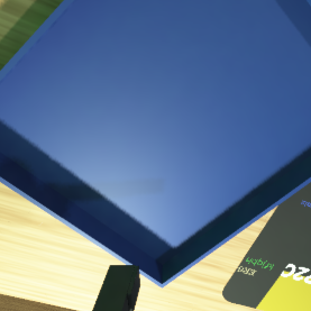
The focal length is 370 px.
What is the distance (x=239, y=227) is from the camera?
0.884 ft

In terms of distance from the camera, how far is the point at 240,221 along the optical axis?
0.273m

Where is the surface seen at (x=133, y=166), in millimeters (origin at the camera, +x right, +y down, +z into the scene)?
(-15, 8, 268)

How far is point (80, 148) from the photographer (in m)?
0.262

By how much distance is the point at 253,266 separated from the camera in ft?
1.052

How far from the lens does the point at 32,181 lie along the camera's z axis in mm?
270

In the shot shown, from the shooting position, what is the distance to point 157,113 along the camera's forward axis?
0.808 ft

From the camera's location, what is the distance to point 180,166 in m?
0.267

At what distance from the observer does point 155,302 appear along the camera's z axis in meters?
0.346

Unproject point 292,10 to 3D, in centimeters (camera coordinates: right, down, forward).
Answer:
(8.1, -8.6, 20.8)

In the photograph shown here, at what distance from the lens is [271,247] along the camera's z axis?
309mm

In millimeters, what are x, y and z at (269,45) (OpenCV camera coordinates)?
(71, -68, 219)
